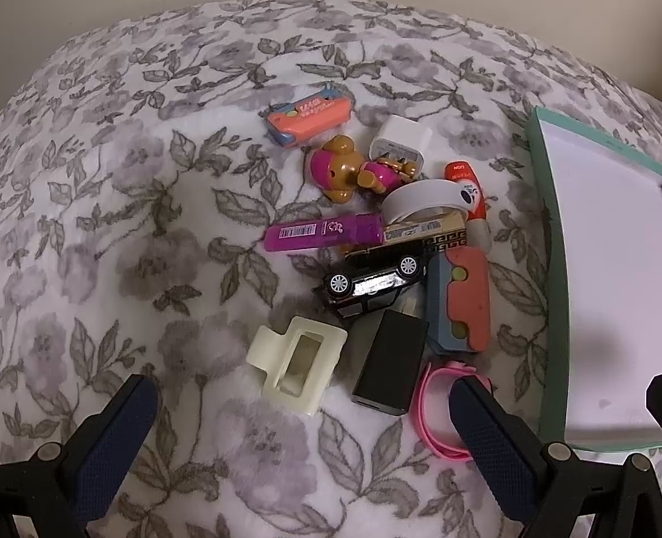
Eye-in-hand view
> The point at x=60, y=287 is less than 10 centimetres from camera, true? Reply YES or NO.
NO
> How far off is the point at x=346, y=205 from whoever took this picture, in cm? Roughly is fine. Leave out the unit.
25
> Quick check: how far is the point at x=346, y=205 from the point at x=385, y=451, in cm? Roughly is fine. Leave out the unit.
17
